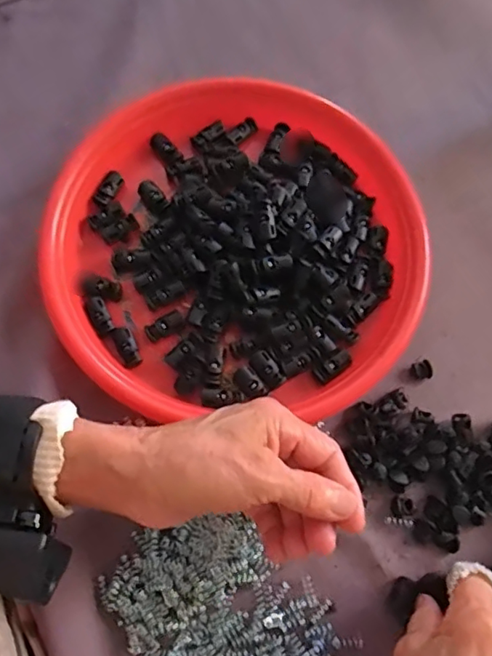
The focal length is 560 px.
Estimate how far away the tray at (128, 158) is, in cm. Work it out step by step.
Edges: (37, 253), (432, 256)
True span ≈ 27.3 cm
Span in the image = √((432 - 37)² + (256 - 253)²) = 395 px
Distance from the camera = focal length · true span / span in the image = 560 · 27.3 / 395 = 38.7 cm
